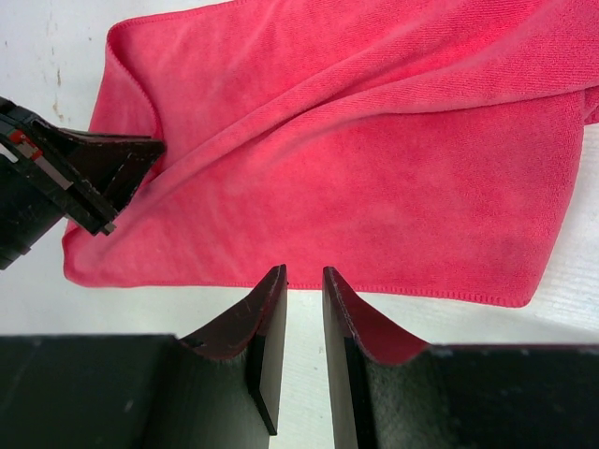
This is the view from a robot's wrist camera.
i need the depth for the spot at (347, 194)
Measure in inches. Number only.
10.8
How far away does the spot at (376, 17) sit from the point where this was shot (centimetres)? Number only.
23.8
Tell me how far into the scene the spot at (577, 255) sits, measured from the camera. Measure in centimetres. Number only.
21.6
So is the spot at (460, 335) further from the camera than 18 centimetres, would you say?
yes
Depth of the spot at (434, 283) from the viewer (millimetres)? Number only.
258
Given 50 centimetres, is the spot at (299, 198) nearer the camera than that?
yes
